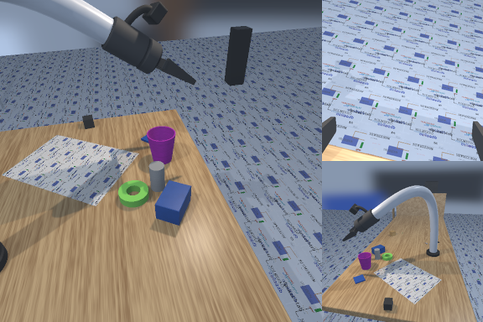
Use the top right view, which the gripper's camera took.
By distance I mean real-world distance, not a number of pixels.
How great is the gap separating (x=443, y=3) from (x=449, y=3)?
0.064m

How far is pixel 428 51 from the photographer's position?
1445 mm

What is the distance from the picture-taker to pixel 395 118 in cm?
111.7

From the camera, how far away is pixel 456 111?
1.171 metres

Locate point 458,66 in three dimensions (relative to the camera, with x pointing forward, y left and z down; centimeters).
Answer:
(138.1, -39.4, -9.7)

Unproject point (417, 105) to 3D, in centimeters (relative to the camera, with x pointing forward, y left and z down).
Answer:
(117.4, -8.8, 14.1)

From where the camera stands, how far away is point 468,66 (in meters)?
1.393

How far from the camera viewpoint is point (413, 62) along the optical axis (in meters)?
1.369

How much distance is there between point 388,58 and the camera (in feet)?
4.481

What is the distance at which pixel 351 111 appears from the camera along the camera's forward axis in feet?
3.674

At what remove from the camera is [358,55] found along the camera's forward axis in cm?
136.0

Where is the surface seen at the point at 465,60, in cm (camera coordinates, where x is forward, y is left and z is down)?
(142.6, -46.2, -14.9)

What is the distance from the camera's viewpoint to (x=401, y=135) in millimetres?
1063
